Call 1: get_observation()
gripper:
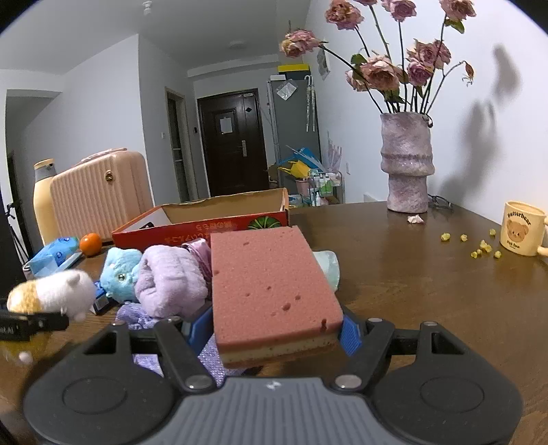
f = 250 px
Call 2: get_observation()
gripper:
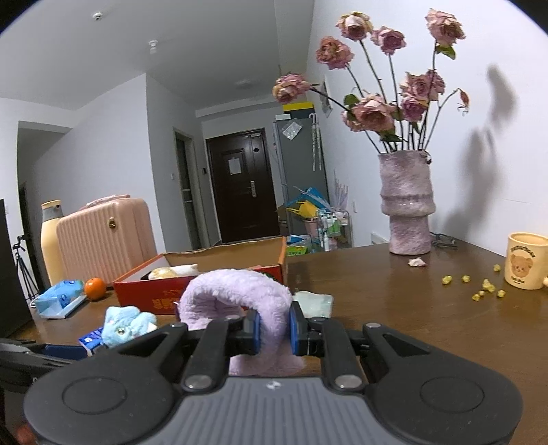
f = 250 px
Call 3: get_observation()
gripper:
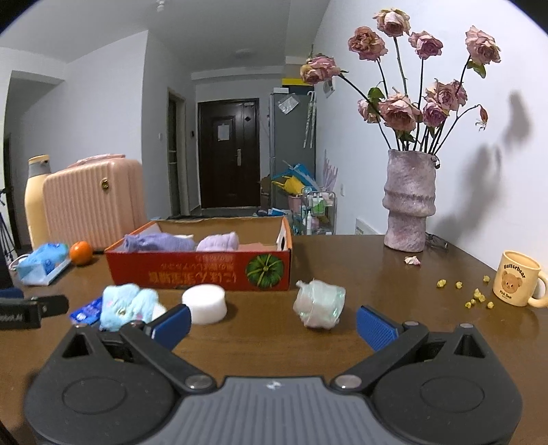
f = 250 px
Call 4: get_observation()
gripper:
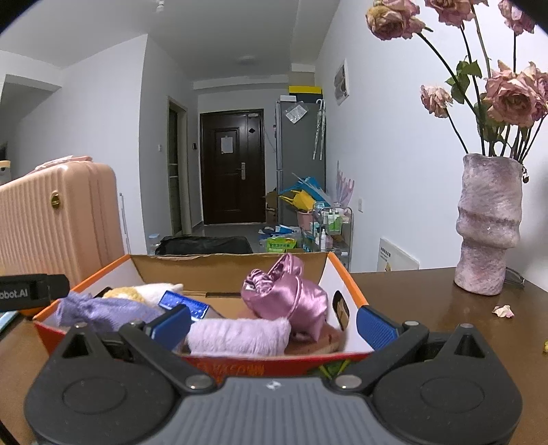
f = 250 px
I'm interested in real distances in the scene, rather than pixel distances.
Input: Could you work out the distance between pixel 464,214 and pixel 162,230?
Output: Around 3.242 m
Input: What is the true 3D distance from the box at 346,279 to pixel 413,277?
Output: Around 0.245 m
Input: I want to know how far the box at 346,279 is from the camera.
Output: Around 0.284 m
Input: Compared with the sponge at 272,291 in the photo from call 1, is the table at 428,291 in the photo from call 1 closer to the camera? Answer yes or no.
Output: No
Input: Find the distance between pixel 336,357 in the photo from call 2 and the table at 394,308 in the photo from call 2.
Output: Around 0.317 m
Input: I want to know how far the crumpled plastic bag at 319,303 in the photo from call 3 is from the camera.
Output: Around 0.290 m
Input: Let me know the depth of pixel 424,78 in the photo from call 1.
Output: Around 0.365 m
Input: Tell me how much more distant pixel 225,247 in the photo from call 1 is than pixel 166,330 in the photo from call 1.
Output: Around 0.079 m
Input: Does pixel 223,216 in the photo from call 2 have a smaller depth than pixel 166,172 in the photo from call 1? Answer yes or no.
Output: No
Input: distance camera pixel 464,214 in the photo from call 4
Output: Around 0.358 m
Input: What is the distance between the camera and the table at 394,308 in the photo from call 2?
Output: Around 0.338 m
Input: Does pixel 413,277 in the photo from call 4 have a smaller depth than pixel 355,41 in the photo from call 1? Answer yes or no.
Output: Yes
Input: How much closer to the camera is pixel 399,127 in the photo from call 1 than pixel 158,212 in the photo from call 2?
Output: 2.308 m
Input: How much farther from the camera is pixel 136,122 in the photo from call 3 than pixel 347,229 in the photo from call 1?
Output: 1.832 m
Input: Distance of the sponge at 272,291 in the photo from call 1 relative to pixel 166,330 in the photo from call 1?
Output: Around 0.062 m
